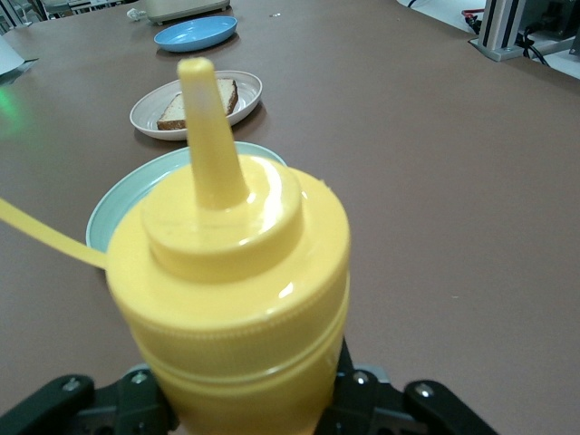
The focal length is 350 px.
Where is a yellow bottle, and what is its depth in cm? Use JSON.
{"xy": [228, 262], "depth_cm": 7.1}
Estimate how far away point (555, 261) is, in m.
0.26
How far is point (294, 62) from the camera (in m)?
0.64
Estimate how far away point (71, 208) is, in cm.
40.1
